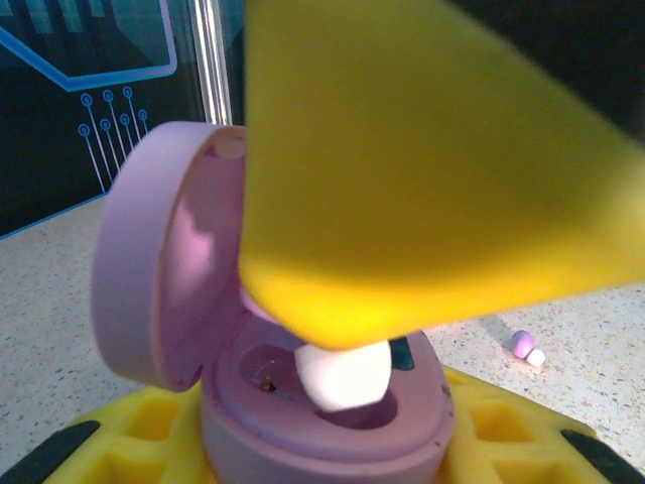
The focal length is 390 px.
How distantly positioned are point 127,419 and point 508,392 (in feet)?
0.21

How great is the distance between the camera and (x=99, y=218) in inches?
19.77

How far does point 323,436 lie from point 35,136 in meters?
0.61

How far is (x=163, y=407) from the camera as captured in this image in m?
0.07

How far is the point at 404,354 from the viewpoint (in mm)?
68

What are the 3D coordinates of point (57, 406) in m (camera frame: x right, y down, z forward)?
(-0.171, 0.107, 0.251)

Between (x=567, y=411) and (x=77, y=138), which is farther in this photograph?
(x=77, y=138)

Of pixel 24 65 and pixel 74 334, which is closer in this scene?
pixel 74 334

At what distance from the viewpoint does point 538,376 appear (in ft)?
0.87

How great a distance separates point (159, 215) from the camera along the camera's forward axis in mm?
42

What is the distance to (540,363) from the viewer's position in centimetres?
27.0

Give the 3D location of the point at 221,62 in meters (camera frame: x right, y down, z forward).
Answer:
(-0.193, -0.341, 0.742)

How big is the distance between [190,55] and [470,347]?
700 millimetres

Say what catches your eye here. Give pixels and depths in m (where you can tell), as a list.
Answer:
- pale earbud (343,376): 0.052 m
- purple charging case (182,292)

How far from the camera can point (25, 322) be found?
0.32 m

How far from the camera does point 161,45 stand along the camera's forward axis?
659mm

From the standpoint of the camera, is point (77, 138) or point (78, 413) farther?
point (77, 138)

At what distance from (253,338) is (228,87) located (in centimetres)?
79.4
